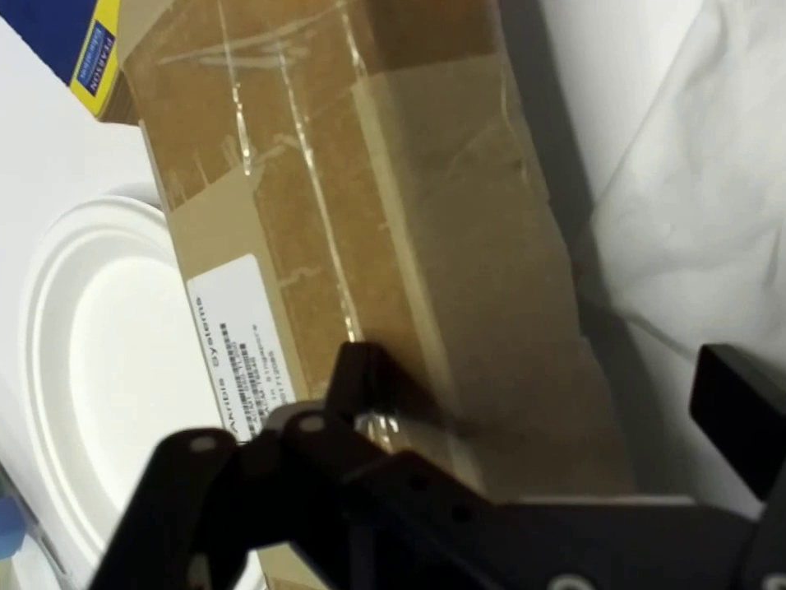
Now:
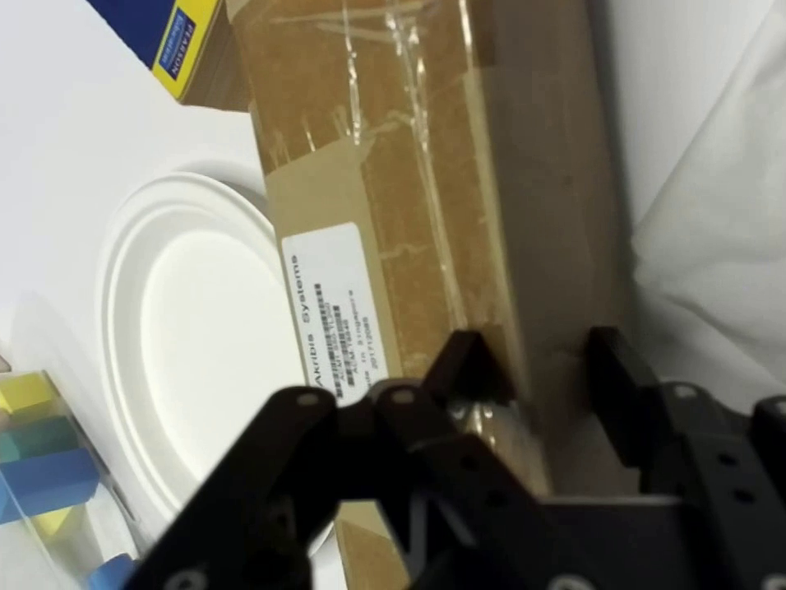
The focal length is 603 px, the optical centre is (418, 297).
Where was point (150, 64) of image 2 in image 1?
[68, 80]
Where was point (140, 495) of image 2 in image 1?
[69, 546]
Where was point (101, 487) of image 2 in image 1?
[28, 539]
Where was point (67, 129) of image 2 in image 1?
out of view
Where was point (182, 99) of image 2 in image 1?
[100, 116]
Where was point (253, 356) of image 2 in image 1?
[188, 389]
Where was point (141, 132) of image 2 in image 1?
[66, 155]
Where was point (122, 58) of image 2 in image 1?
[45, 78]
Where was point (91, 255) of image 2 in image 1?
[16, 287]
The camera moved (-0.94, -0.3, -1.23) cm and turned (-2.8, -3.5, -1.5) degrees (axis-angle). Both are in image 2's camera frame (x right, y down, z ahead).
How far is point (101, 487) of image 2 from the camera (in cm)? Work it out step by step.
In image 1: (28, 539)
Lens distortion: small
Without the rotation = (28, 539) rotated by (2.8, 3.5, 1.5) degrees = (79, 488)
Disparity in x = 79 - 101 = -22 px
Pixels from centre = 79 - 418 = -339 px
Depth = (focal length × move right - pixels from centre × move ahead) / disparity = (603 × (-0.94) - (-339) × (-1.23)) / (-22) = (-566.82 - 416.97) / (-22) = -983.79 / (-22) = 44.7 cm
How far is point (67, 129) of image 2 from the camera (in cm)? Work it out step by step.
In image 1: out of view, so can't triangulate
Estimated depth ≈ 39.8 cm
